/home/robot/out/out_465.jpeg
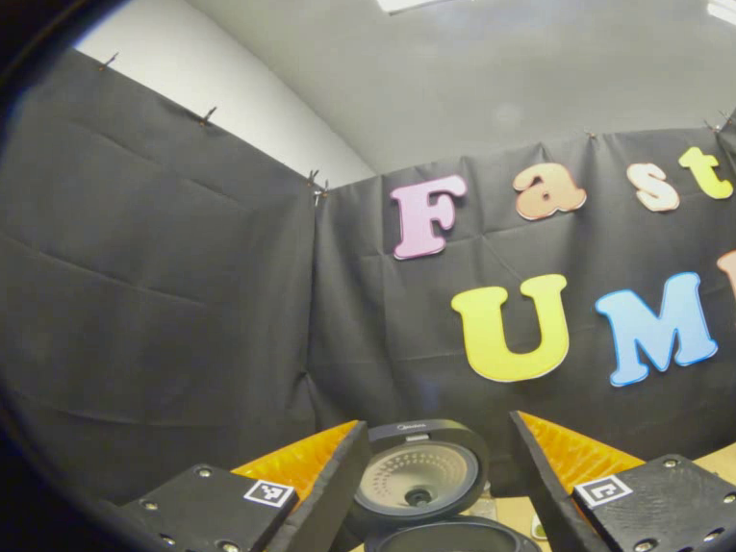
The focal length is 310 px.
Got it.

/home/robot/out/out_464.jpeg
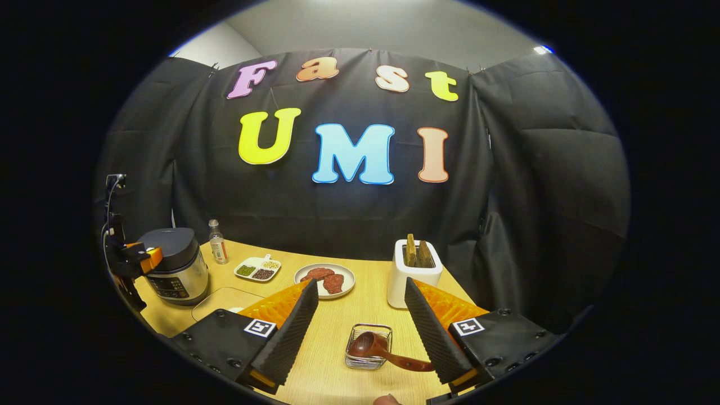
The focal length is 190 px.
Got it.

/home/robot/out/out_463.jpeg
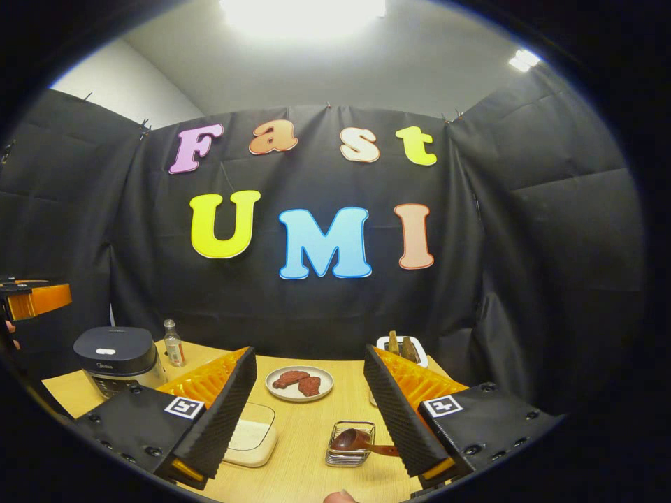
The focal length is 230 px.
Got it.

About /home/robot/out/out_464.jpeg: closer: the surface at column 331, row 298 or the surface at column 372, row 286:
the surface at column 331, row 298
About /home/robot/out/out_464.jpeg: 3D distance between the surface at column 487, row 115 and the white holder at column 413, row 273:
3.6 feet
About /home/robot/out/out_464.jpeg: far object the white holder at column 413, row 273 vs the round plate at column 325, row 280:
the round plate
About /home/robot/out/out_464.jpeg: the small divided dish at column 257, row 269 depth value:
1.8 feet
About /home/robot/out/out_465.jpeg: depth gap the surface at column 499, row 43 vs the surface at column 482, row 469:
4.1 feet
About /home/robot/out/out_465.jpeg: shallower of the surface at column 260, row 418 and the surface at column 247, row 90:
the surface at column 260, row 418
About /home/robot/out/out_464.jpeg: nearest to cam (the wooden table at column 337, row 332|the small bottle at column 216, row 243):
the wooden table
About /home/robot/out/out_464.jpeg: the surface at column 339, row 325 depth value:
1.1 feet
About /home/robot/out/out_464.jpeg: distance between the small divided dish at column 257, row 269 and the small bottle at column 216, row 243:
0.6 feet
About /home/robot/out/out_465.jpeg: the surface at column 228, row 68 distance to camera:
5.8 feet
